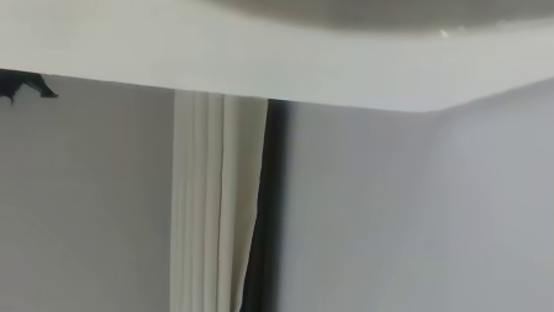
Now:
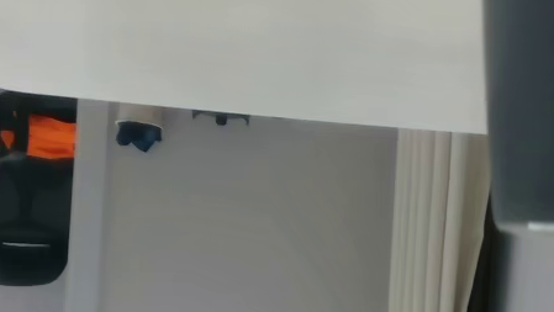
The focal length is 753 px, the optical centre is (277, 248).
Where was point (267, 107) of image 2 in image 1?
[16, 56]
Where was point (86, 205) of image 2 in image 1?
out of view
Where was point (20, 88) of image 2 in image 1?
out of view
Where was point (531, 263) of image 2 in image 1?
[298, 234]
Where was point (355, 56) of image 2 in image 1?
out of view
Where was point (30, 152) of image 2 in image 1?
out of view
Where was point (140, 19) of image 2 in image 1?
out of view
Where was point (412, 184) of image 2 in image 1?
[187, 164]
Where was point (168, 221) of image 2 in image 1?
out of view
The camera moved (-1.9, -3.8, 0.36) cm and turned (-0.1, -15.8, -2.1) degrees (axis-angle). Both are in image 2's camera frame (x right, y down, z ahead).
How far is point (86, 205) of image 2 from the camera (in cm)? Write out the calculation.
Same point in image 1: out of view, so can't triangulate
Estimated depth ≈ 154.6 cm
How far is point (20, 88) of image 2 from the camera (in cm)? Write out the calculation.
Same point in image 1: out of view, so can't triangulate
Estimated depth ≈ 60.6 cm
